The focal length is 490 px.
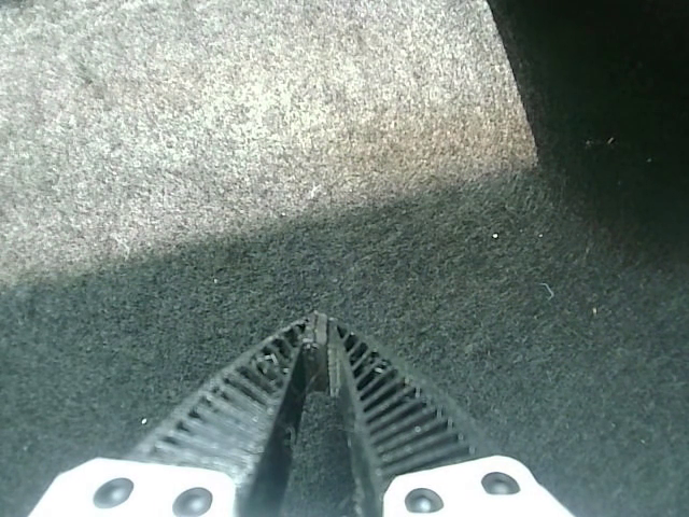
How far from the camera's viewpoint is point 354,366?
106mm

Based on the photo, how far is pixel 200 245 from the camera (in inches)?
6.00

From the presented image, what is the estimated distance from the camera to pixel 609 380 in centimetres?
13.5

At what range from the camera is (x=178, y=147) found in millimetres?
156

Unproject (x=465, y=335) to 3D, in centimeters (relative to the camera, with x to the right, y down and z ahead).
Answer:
(3.6, 2.4, 14.1)

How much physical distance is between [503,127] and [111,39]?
12.9 centimetres

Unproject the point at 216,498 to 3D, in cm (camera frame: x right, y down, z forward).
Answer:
(-1.8, 3.5, 7.0)

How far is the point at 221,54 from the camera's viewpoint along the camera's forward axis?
0.515ft

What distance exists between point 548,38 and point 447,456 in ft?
0.414

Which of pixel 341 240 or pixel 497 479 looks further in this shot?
pixel 341 240

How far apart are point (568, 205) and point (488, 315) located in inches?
1.56

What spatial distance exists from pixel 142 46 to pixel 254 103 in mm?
43

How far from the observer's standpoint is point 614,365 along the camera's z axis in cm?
13.5

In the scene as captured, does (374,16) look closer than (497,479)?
No

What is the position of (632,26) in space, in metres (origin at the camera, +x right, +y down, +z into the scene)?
(0.087, -0.067, 0.145)

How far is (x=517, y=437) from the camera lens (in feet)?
0.445

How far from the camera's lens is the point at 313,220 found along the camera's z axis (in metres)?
0.150

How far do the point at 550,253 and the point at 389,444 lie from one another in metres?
0.083

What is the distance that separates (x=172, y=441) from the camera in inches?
3.38

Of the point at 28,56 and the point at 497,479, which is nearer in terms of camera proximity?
the point at 497,479

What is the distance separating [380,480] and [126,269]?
110mm
